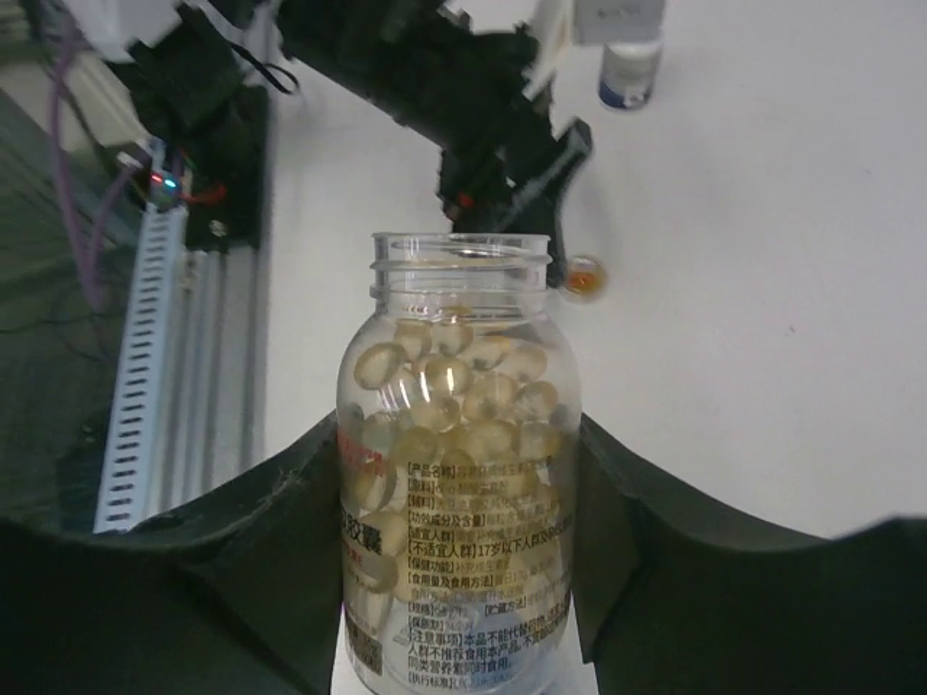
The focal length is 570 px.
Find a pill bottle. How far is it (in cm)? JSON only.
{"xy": [461, 477], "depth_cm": 9.7}
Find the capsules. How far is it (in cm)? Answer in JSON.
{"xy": [433, 384], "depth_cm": 10.0}
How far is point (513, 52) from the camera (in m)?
0.289
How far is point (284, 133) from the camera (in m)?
0.560
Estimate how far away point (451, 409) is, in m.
0.098
